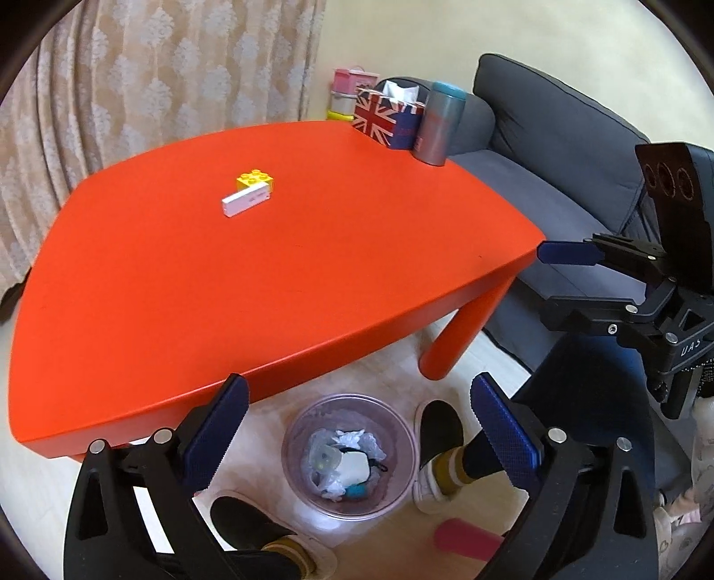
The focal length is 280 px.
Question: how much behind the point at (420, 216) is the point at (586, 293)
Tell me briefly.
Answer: Around 15.9 centimeters, I think.

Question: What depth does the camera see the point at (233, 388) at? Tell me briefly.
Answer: Depth: 9.3 centimeters.

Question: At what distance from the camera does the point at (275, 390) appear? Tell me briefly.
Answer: Roughly 18.8 centimeters.

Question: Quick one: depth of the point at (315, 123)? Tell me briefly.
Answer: I'd estimate 51.7 centimeters.

